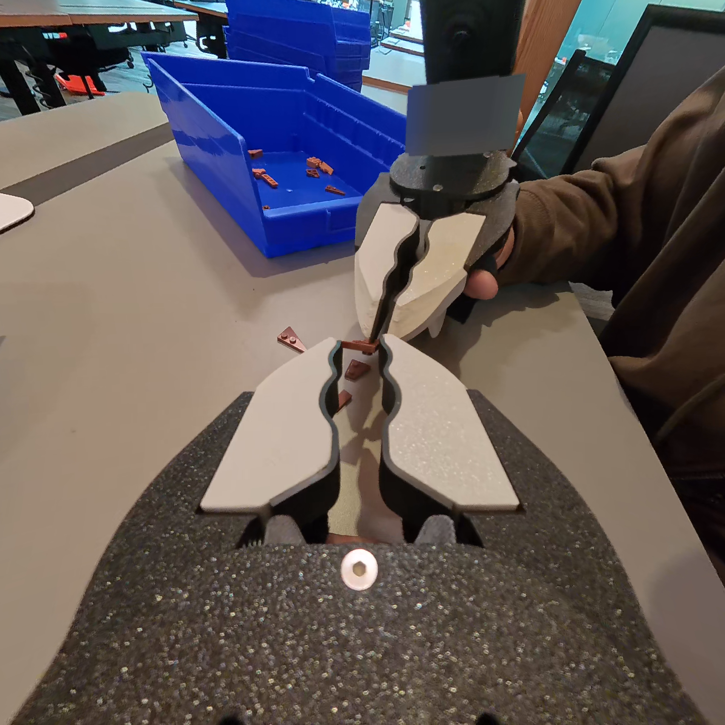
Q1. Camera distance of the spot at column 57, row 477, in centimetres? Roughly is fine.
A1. Close to 15cm.

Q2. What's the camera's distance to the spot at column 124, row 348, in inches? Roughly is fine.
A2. Roughly 8in.

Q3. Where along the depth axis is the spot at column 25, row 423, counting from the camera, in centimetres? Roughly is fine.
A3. 17cm, roughly.

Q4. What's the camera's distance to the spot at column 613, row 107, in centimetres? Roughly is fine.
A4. Roughly 67cm from the viewpoint.

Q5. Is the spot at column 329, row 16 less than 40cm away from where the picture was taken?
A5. no

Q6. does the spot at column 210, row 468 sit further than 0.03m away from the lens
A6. yes

